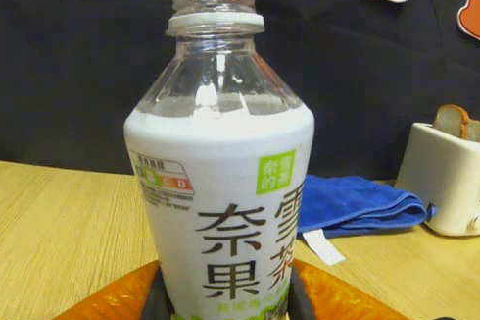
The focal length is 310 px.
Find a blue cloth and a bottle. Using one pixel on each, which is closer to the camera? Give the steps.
Blue cloth: pixel (353, 206), depth ≈ 37.6 cm
Bottle: pixel (221, 123), depth ≈ 7.5 cm
Depths: 7.5 < 37.6
Closer to the camera: bottle
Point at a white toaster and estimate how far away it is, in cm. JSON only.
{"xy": [456, 170], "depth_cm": 34.7}
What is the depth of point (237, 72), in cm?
8.5
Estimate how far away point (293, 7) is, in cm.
41.3
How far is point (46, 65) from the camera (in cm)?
40.1
